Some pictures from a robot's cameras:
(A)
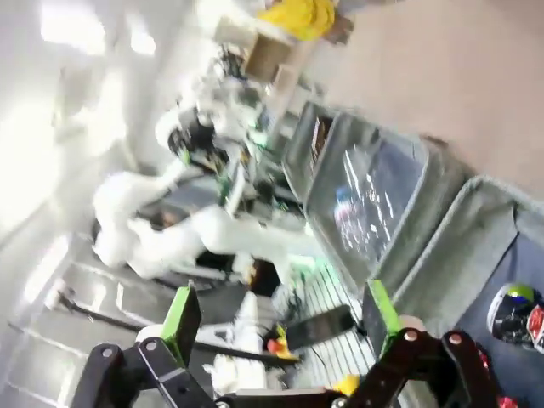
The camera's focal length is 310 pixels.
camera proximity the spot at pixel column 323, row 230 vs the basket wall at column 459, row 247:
The basket wall at column 459, row 247
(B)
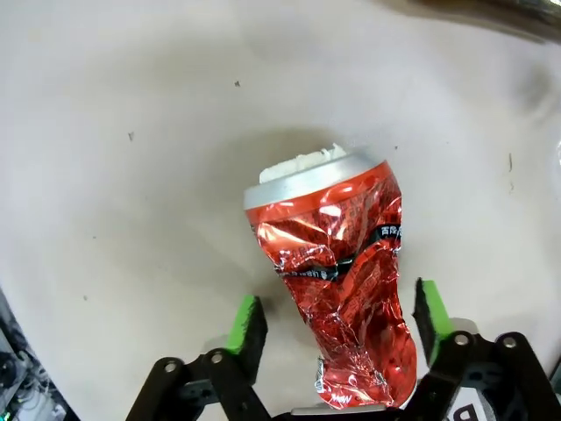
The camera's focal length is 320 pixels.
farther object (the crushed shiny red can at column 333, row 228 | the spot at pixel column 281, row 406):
The spot at pixel column 281, row 406
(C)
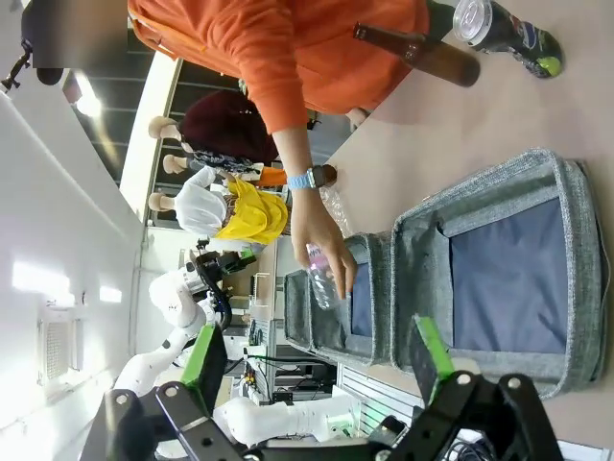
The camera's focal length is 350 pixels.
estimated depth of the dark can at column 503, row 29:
25.5 cm
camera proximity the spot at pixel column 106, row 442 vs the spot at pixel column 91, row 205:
The spot at pixel column 106, row 442
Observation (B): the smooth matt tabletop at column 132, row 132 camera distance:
12.7 cm
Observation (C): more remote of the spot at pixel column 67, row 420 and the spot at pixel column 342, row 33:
The spot at pixel column 67, row 420
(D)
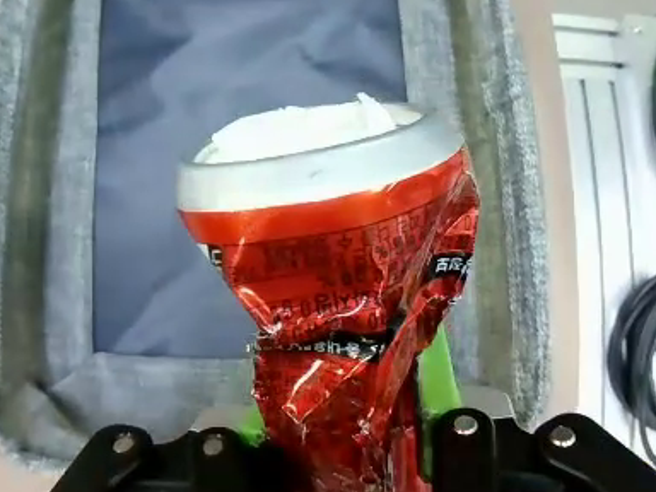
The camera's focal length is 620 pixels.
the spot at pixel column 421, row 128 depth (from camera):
10.3 cm
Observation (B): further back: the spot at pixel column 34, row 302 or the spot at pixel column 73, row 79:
The spot at pixel column 34, row 302
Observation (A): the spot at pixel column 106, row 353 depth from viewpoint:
8.6 cm
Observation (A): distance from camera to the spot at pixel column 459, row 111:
38.9 cm
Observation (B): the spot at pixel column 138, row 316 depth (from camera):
15.9 cm
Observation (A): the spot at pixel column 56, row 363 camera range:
204.7 cm
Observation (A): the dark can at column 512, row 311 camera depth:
20.1 cm
